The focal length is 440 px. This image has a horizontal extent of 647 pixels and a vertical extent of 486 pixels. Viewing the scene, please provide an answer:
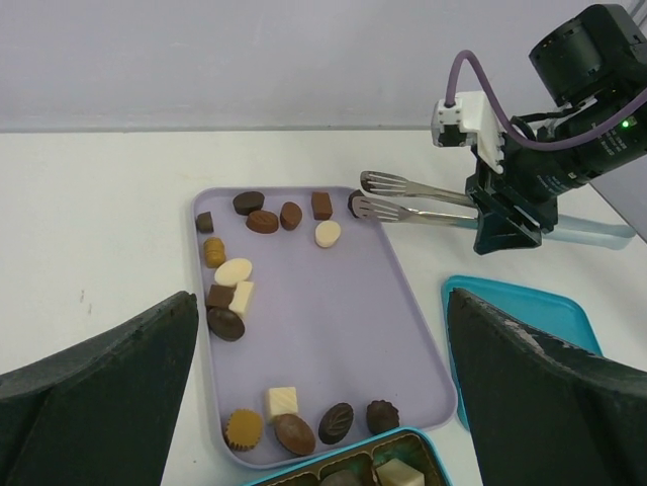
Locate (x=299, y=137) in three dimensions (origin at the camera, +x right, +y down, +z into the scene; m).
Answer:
(-0.035, -0.153, 0.633)

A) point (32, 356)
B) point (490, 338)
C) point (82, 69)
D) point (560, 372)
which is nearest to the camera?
point (560, 372)

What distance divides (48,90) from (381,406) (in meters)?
0.513

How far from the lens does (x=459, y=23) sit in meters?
0.634

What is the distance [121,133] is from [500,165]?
0.464 metres

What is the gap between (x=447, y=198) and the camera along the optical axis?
0.480 m

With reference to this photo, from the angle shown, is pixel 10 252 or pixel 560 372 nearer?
pixel 560 372

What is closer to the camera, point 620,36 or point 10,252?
point 620,36

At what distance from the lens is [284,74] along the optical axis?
60.1 centimetres

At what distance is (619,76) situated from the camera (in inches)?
13.02

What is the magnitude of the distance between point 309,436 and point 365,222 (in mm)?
274

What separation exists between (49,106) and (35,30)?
9.2 centimetres

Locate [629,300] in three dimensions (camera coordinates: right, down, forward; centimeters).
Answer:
(40.7, 7.6, 57.2)

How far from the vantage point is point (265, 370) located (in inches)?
15.25

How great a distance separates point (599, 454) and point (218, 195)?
1.590 feet

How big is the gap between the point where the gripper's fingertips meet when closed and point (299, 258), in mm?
331

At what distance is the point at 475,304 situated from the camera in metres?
0.123

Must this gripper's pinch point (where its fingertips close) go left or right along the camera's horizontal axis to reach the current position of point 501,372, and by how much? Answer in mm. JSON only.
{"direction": "right", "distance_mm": 43}

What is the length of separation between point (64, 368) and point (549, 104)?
3.087ft

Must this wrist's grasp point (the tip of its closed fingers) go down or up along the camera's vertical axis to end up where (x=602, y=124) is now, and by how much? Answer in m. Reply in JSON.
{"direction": "up", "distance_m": 0.110}

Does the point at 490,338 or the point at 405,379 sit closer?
the point at 490,338

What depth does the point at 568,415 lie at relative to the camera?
0.074 m

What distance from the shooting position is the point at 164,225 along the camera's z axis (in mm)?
470

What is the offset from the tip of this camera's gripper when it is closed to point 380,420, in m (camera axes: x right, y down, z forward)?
(0.048, 0.129, 0.214)

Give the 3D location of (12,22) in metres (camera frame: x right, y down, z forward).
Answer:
(-0.323, -0.229, 0.453)

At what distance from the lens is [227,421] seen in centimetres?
33.9

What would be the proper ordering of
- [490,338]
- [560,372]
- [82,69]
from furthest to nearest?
[82,69] > [490,338] > [560,372]
